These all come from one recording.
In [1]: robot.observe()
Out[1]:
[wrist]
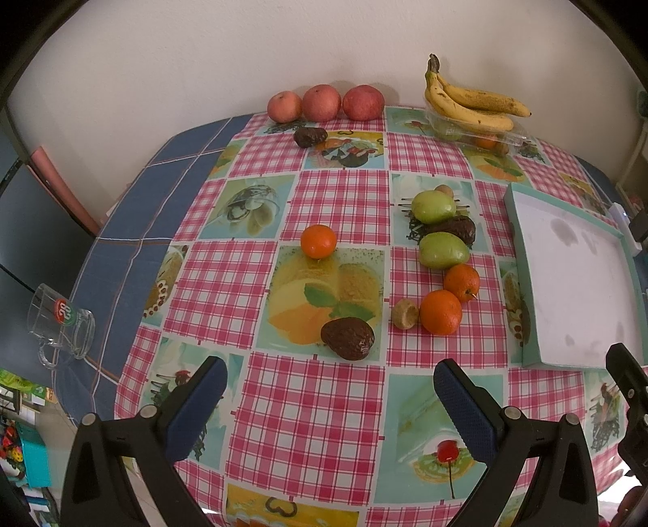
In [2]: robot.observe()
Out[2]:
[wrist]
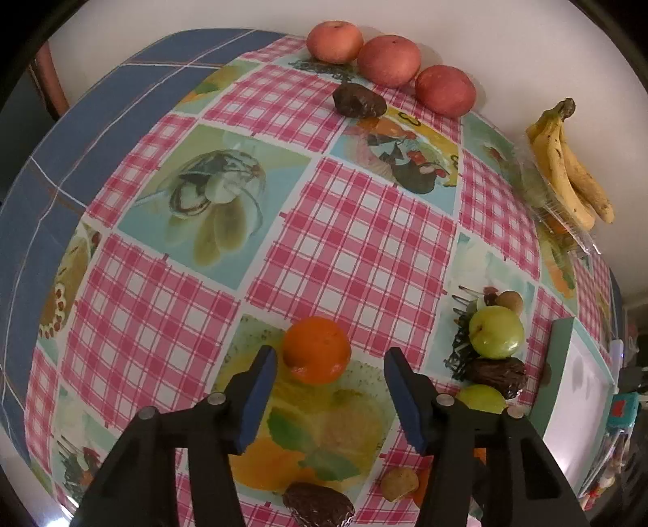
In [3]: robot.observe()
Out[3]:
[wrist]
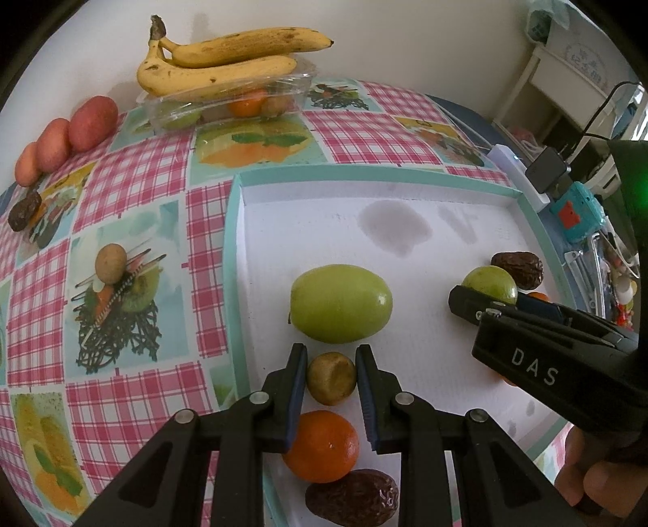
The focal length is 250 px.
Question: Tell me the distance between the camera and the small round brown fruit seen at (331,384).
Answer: 10.3 centimeters

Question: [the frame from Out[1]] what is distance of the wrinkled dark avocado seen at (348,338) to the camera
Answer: 19.0 centimeters

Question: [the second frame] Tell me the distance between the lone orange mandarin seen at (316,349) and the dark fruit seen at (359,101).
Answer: 19.2 centimeters

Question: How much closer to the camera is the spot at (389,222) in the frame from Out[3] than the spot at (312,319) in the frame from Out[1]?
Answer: 5.2 centimeters

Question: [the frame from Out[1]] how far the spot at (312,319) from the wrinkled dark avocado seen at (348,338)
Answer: 5.1 centimeters

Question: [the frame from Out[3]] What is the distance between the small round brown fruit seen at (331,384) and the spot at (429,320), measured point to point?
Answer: 8.2 centimeters

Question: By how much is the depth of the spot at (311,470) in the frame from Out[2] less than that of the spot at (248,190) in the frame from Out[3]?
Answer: 2.6 centimeters

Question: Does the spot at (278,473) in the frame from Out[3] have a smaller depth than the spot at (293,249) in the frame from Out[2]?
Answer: Yes

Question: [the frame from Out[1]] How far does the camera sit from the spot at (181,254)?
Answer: 28.8 centimeters

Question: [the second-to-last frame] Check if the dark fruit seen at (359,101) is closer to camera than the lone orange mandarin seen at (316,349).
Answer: No

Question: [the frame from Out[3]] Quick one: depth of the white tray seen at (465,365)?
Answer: 14.3 centimeters

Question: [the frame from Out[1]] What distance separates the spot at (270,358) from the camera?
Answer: 21.5 centimeters

